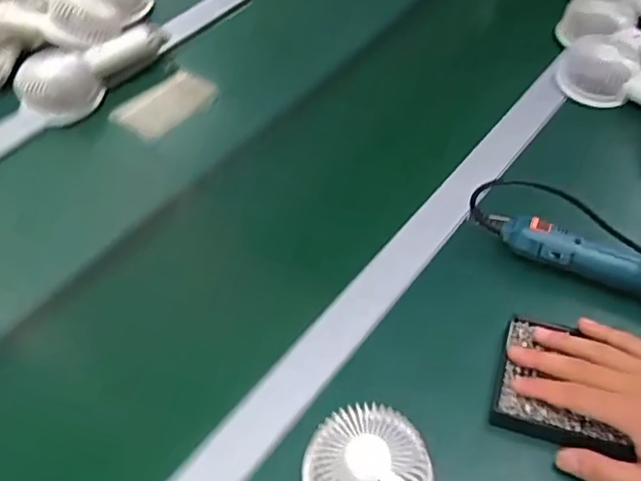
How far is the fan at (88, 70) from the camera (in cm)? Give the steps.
Endpoints: (14, 78), (169, 38)
Physical span ≈ 18.7 cm
Apparent span = sqrt((169 - 14)^2 + (78 - 38)^2) = 160 px
Focal length ≈ 620 px
Distance = focal length * physical span / apparent span = 620 * 18.7 / 160 = 72.5 cm
